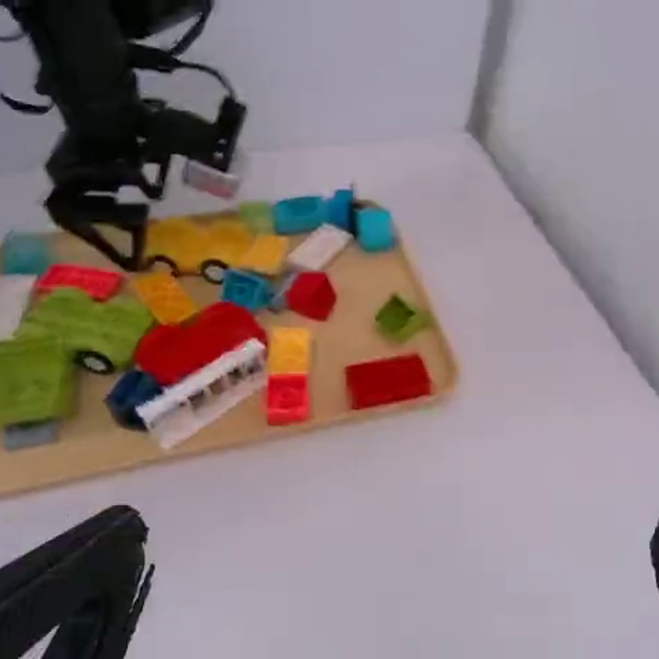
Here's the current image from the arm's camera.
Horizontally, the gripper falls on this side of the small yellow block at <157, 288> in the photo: right
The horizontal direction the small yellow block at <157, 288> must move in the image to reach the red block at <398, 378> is right.
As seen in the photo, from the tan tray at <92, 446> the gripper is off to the right.
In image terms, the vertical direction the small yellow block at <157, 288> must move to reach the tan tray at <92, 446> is down.
